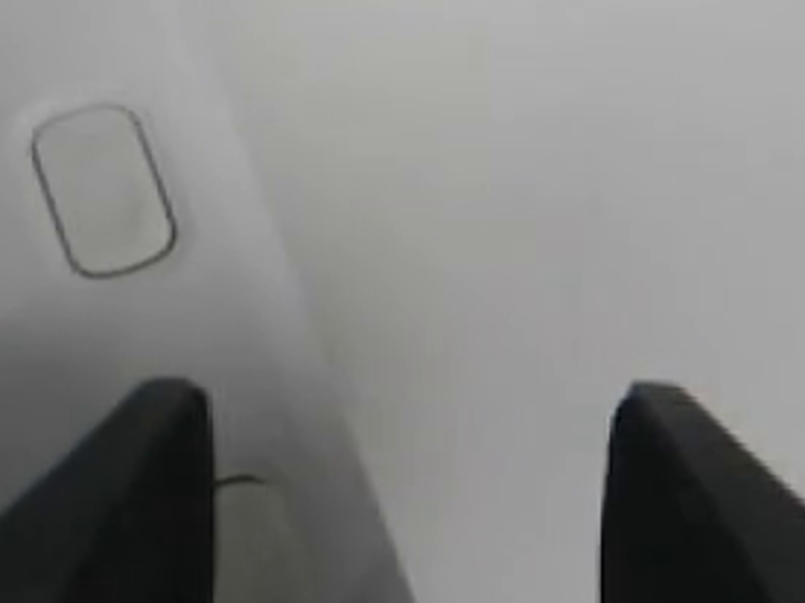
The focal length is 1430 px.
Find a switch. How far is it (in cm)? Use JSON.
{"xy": [94, 161], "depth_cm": 15.3}
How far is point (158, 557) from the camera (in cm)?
9.8
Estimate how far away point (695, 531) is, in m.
0.093
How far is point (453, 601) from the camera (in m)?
0.171
